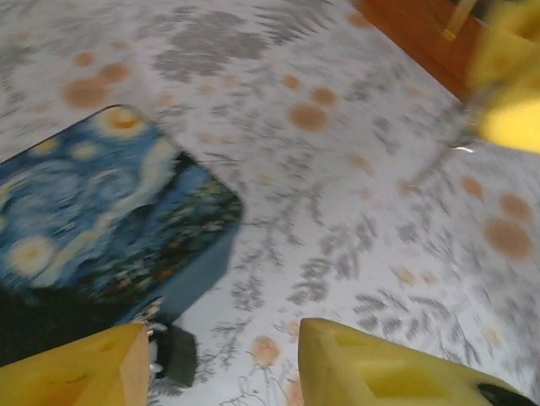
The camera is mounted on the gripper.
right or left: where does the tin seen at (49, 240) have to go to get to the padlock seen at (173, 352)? right
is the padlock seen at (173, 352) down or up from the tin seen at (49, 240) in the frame down
